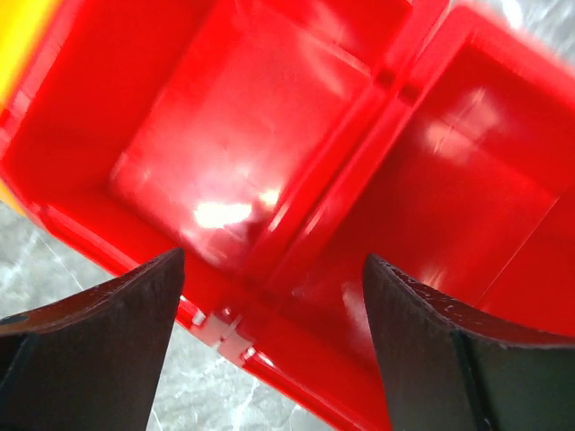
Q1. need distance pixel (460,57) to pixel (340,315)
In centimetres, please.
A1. 14.5 cm

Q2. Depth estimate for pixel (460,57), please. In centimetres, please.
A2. 12.8 cm

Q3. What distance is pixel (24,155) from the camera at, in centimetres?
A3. 14.5 cm

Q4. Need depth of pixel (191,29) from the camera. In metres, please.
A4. 0.190 m

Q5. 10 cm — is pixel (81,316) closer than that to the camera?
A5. yes

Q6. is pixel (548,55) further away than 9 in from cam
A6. no

